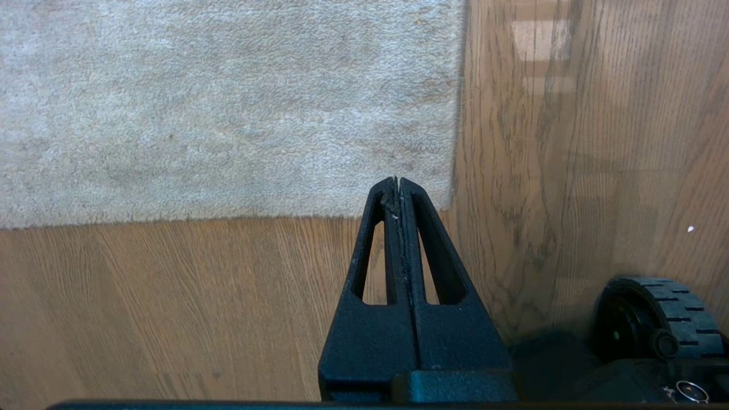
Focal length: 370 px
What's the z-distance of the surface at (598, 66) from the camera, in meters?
0.404 m
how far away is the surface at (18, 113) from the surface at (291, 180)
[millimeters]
339 mm
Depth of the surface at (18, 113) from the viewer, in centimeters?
44.6 cm
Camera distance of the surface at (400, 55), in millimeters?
395 mm
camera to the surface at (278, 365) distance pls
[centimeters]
60.4 cm
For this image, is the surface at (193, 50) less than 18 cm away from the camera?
no
